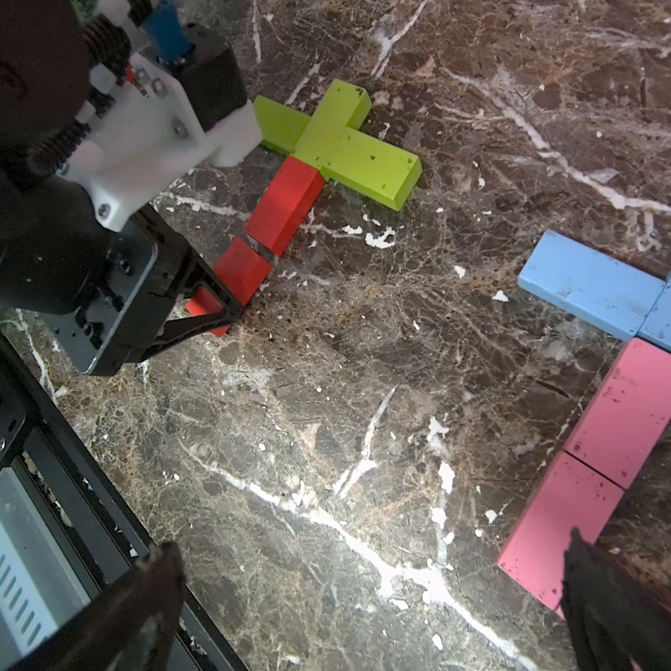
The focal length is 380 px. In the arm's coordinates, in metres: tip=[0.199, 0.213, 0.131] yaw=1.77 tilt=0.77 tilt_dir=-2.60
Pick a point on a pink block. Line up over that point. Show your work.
Pink block: at (623, 423)
Spot straight below the gripper: (442, 501)
Offset right in the picture ~ 0.087 m
Offset up in the picture ~ 0.037 m
Picture right, in the arm's axes = (cos(yaw), sin(yaw)) = (cos(1.77), sin(1.77)) = (-0.198, 0.980)
Picture up, in the arm's axes = (-sin(yaw), cos(yaw)) = (-0.980, -0.198)
Move = offset right * picture right + offset up * picture up = 0.087 * (-0.198, 0.980) + 0.037 * (-0.980, -0.198) = (-0.053, 0.078) m
Target = tip + move = (0.199, 0.213) + (-0.053, 0.078) = (0.146, 0.291) m
Length of the move = sqrt((-0.053)**2 + 0.078**2) = 0.094 m
Lined up before the move (within 0.02 m)? 0.094 >= 0.02, so no
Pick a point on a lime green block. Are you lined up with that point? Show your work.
Lime green block: at (283, 122)
Spot straight below the gripper: (442, 501)
Offset right in the picture ~ -0.102 m
Offset up in the picture ~ 0.243 m
Picture right, in the arm's axes = (cos(yaw), sin(yaw)) = (cos(1.77), sin(1.77)) = (-0.198, 0.980)
Picture up, in the arm's axes = (-sin(yaw), cos(yaw)) = (-0.980, -0.198)
Move = offset right * picture right + offset up * picture up = -0.102 * (-0.198, 0.980) + 0.243 * (-0.980, -0.198) = (-0.218, -0.148) m
Target = tip + move = (0.199, 0.213) + (-0.218, -0.148) = (-0.019, 0.065) m
Length of the move = sqrt((-0.218)**2 + (-0.148)**2) = 0.263 m
Lined up (within 0.02 m)? 0.263 >= 0.02, so no
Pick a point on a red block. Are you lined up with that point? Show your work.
Red block: at (298, 183)
Spot straight below the gripper: (442, 501)
Offset right in the picture ~ -0.088 m
Offset up in the picture ~ 0.192 m
Picture right, in the arm's axes = (cos(yaw), sin(yaw)) = (cos(1.77), sin(1.77)) = (-0.198, 0.980)
Picture up, in the arm's axes = (-sin(yaw), cos(yaw)) = (-0.980, -0.198)
Move = offset right * picture right + offset up * picture up = -0.088 * (-0.198, 0.980) + 0.192 * (-0.980, -0.198) = (-0.171, -0.124) m
Target = tip + move = (0.199, 0.213) + (-0.171, -0.124) = (0.028, 0.089) m
Length of the move = sqrt((-0.171)**2 + (-0.124)**2) = 0.211 m
Lined up (within 0.02 m)? 0.211 >= 0.02, so no
